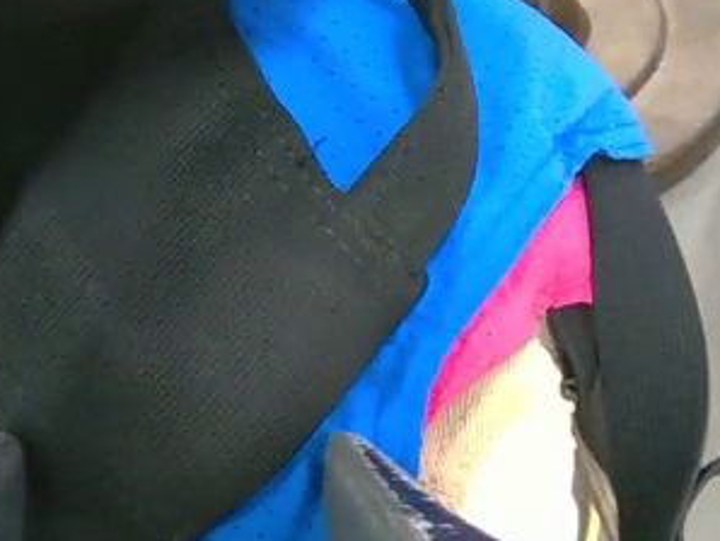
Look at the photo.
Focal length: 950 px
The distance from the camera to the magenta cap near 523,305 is 16.6 cm.
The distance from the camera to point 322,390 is 13.9 cm.
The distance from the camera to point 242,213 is 13.9 cm.
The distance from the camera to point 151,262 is 13.3 cm.
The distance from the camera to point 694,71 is 39.4 cm.
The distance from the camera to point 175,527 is 13.5 cm.
